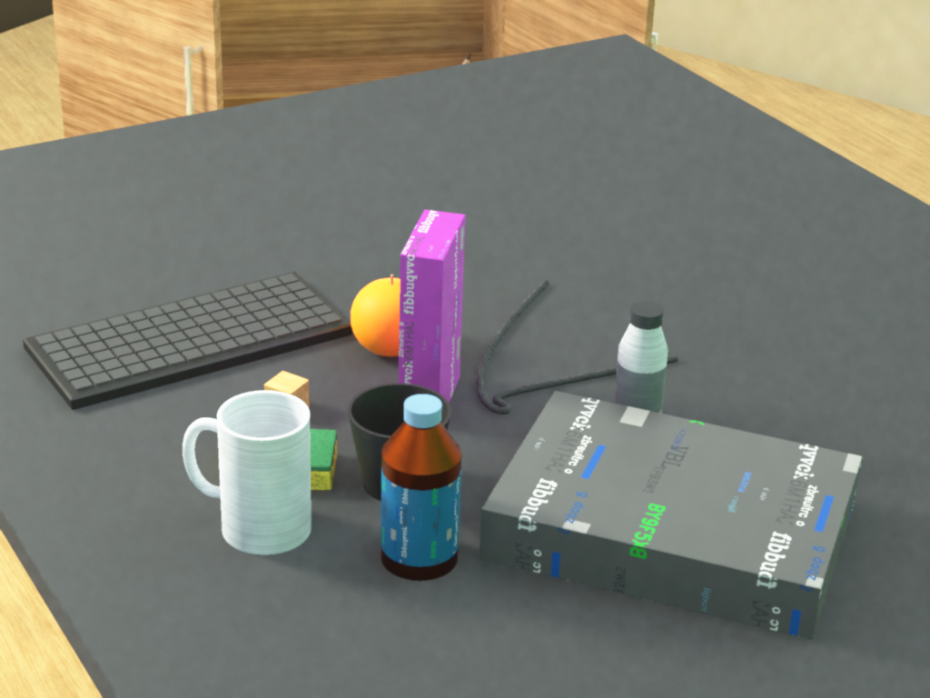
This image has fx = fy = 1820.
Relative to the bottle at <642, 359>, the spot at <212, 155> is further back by 0.6 metres.
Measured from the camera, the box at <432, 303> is 1.6 metres away.
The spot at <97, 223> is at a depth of 2.0 metres.
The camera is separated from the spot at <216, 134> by 2.3 metres.
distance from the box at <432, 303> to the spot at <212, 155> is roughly 0.7 metres
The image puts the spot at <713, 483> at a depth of 1.5 metres.
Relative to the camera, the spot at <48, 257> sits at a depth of 2.0 metres.
